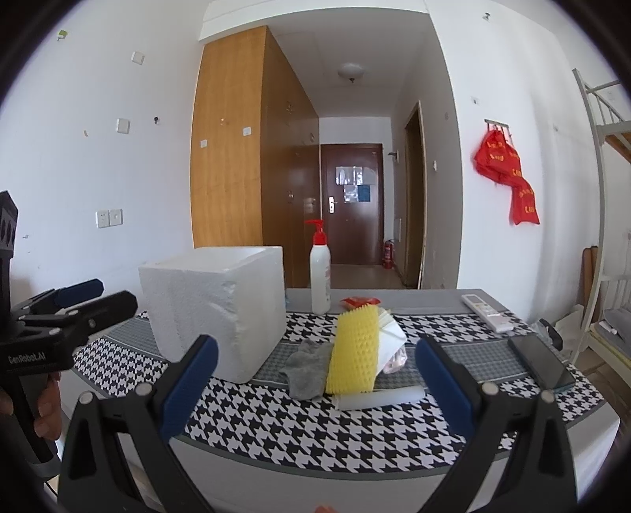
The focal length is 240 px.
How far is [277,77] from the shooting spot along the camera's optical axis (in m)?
1.541

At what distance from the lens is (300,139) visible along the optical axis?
2.451 metres

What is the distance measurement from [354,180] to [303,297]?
351.9 centimetres

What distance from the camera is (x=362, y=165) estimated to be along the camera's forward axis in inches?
143.45

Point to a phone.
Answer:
(542,363)

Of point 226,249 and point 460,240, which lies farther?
point 460,240

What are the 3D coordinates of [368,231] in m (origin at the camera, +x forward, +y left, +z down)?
(3.890, -0.863, -0.619)

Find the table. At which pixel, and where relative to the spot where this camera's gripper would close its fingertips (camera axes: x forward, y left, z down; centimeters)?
[276,430], offset (8.9, 4.4, 14.0)

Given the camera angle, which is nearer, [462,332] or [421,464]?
[421,464]

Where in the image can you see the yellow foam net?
(353, 351)

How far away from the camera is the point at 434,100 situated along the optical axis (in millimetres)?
1373

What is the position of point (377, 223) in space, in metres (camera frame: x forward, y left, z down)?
(3.840, -1.009, -0.734)

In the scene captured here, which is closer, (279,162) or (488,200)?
(488,200)

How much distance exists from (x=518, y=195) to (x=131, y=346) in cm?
184.6

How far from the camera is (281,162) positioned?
6.104 ft

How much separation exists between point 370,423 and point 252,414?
135 millimetres

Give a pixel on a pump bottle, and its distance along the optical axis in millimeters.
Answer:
(320,272), 491 millimeters

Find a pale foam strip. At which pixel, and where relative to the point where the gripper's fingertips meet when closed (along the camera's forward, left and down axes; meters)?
(381, 397), offset (0.126, -0.077, 0.118)

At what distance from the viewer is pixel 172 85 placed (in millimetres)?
1104

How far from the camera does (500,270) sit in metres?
1.235

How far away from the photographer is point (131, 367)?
0.962 ft

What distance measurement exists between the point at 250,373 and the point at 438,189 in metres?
1.831

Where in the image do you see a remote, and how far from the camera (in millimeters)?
(487, 312), 416 millimeters
